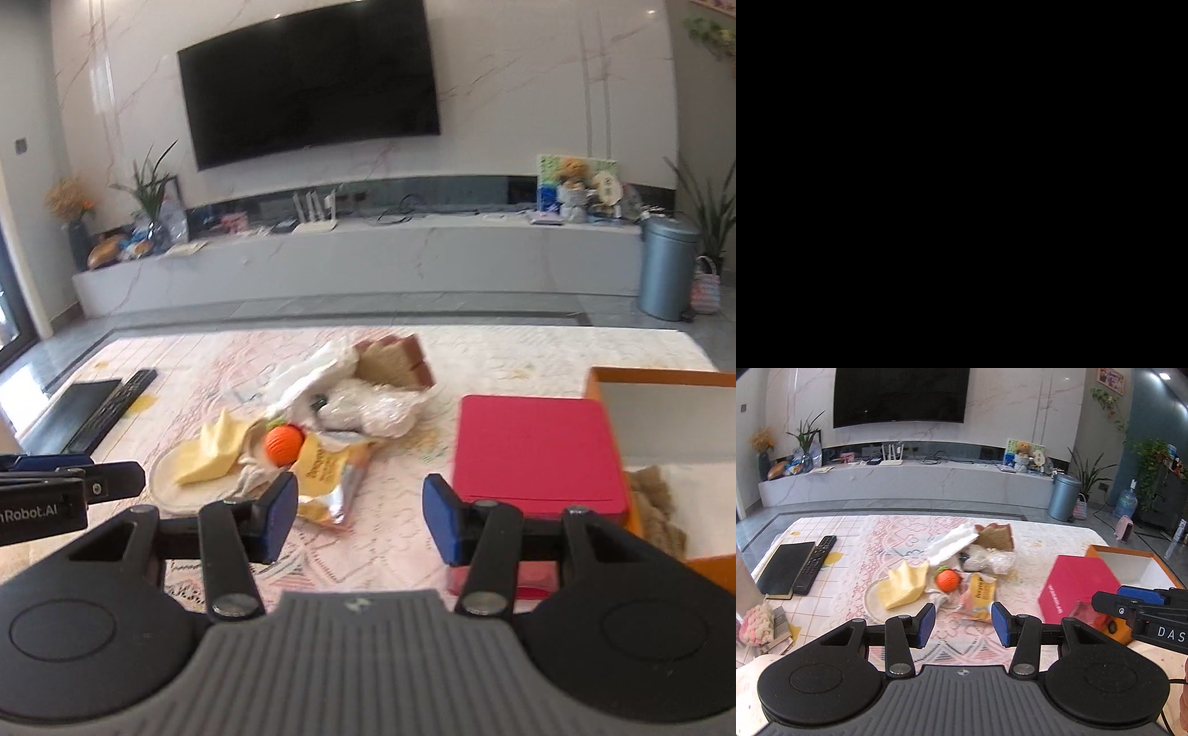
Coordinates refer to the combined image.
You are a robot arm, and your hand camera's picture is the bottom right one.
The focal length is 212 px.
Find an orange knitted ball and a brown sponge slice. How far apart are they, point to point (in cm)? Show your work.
Orange knitted ball: at (948, 580), depth ≈ 39.9 cm
Brown sponge slice: at (996, 536), depth ≈ 46.2 cm
Gap across the image ≈ 13.5 cm
Depth gap = 46.2 - 39.9 = 6.3 cm
Distance = √(gap across the image² + depth gap²) = √(13.5² + 6.3²) = 14.9 cm
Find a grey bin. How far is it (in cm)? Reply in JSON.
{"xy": [1064, 497], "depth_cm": 164.0}
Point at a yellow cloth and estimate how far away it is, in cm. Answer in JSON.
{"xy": [902, 586], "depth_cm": 38.6}
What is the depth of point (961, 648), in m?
0.322
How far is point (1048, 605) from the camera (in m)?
0.375
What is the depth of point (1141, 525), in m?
2.074
